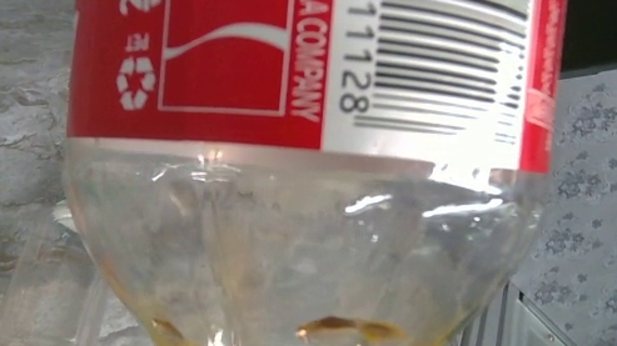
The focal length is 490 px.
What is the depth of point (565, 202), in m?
0.636
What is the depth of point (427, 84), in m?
0.055
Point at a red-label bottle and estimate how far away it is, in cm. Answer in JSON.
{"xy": [307, 254], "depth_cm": 5.7}
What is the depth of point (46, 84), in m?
0.448
